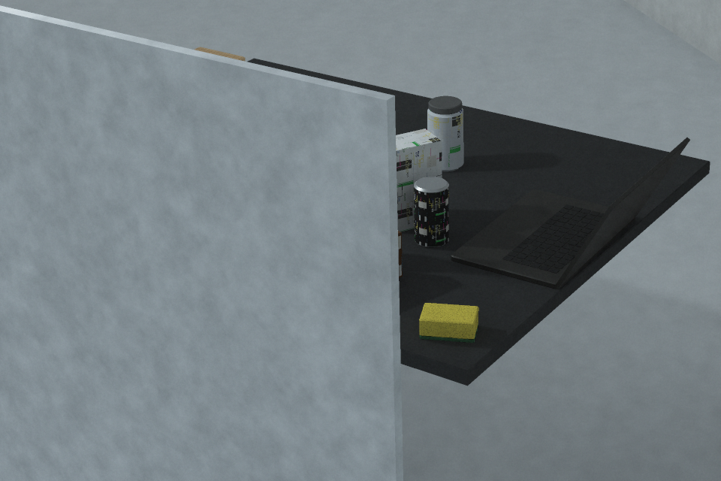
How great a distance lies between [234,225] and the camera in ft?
8.02

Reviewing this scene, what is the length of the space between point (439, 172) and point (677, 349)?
1.60 meters

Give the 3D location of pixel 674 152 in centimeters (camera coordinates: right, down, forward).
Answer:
(57.2, -16.1, 289.3)

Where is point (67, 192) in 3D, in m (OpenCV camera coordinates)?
(-0.489, -0.081, 2.646)

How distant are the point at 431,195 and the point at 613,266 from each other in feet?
6.62

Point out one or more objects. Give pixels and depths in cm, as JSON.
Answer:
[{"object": "sponge", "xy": [448, 322], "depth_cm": 267.2}, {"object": "can", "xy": [431, 212], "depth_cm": 295.5}]

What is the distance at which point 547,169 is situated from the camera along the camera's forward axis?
129.65 inches

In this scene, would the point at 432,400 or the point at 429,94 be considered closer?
the point at 432,400

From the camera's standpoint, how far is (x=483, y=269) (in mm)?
2910

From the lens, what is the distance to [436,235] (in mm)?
2979

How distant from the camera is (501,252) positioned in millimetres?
2946

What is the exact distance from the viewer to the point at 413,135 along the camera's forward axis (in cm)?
303.6

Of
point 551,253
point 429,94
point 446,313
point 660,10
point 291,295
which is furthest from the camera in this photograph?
point 660,10

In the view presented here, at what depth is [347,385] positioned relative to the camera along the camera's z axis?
2442mm

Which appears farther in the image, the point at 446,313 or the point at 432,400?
the point at 432,400

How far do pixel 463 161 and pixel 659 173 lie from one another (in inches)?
20.49

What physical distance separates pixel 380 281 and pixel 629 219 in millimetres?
855

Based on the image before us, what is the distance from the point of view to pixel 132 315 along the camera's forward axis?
267.5 cm
